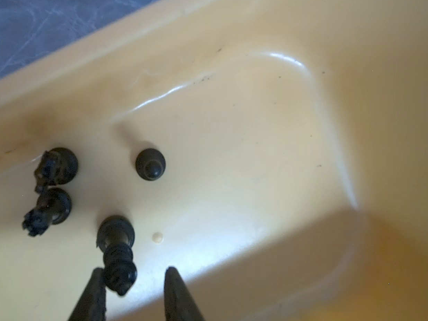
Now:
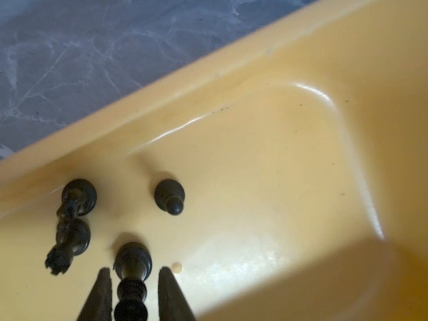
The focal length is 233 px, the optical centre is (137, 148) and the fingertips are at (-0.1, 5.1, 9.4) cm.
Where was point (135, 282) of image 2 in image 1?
[119, 248]
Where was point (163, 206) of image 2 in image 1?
[143, 170]
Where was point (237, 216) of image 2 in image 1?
[218, 187]
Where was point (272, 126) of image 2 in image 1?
[252, 97]
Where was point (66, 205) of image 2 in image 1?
[43, 165]
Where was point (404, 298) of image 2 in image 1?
[376, 264]
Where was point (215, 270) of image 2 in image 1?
[196, 240]
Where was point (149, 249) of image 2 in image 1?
[132, 221]
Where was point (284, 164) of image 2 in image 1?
[263, 136]
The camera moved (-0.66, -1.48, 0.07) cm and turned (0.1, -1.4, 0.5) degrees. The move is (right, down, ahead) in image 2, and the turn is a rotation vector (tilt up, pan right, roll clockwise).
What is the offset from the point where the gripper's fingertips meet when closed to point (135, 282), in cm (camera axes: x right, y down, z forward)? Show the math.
Match in image 1: (119, 248)
Lens distortion: small
Corrected for the turn = (119, 248) rotated by (-0.1, 1.4, -0.5) degrees = (126, 248)
Parallax in y = 248 - 282 = -34 px
Pixels from centre = 248 - 148 = 100 px
Depth = (focal length * move down - pixels from centre * move ahead) / parallax = (233 * (-1.48) - 100 * 0.07) / (-34) = (-344.84 - 7) / (-34) = -351.84 / (-34) = 10.3 cm
Right of the camera ≈ -0.1 cm
Down from the camera ≈ 5.5 cm
From the fingertips = (right, down, depth) - fingertips = (-0.1, 5.5, 10.3) - (-0.1, 5.1, 9.4) = (0.0, 0.4, 0.9) cm
Is that point where the fingertips would close? maybe
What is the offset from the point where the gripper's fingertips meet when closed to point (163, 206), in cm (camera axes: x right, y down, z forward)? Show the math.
Match in image 1: (143, 170)
Lens distortion: small, but non-square pixels can throw off triangulation
Depth ≈ 11.8 cm
Right of the camera ≈ 1.3 cm
Down from the camera ≈ 2.7 cm
From the fingertips = (right, down, depth) - fingertips = (1.3, 2.7, 11.8) - (-0.1, 5.1, 9.4) = (1.4, -2.4, 2.4) cm
Is that point where the fingertips would close? no
